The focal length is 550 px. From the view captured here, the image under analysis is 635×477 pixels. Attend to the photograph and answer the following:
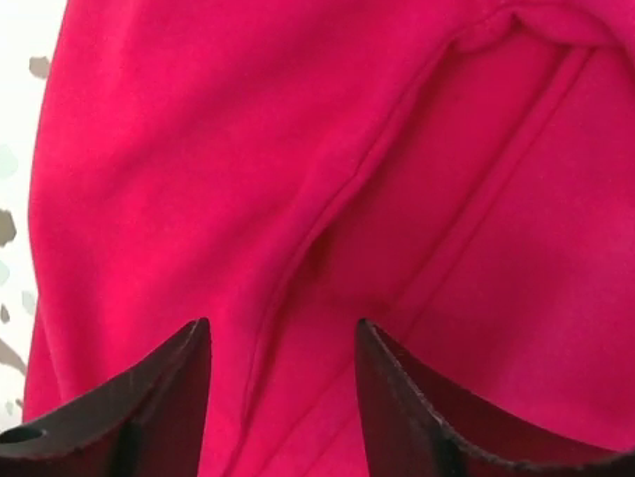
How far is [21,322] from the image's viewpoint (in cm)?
22.3

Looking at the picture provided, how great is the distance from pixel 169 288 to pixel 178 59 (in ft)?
0.241

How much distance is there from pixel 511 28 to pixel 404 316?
3.19 inches

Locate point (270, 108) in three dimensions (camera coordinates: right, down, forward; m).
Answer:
(-0.013, -0.036, 0.154)

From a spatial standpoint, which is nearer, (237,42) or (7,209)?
(237,42)

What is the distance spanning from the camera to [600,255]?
14.1 centimetres

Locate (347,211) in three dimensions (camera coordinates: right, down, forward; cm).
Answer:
(0.8, -0.8, 16.1)

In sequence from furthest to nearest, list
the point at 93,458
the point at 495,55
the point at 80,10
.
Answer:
the point at 80,10, the point at 495,55, the point at 93,458

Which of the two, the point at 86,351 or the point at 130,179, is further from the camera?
the point at 86,351

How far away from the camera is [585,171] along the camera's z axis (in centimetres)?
13.7

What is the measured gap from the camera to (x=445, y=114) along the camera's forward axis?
0.146 meters

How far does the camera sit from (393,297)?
16.6cm

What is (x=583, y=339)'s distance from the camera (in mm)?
151

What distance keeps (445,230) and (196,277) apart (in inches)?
3.16

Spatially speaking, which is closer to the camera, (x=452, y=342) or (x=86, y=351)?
(x=452, y=342)

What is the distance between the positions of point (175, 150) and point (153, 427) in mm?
101

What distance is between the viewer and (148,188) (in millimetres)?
172

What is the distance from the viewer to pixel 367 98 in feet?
0.478

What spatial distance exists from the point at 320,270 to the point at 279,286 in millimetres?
14

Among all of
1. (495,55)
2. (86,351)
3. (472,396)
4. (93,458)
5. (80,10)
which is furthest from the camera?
(86,351)

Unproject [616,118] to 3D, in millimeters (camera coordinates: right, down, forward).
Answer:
(69, -28, 132)

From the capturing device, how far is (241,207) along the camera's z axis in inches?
6.51

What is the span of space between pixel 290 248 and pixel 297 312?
0.025m
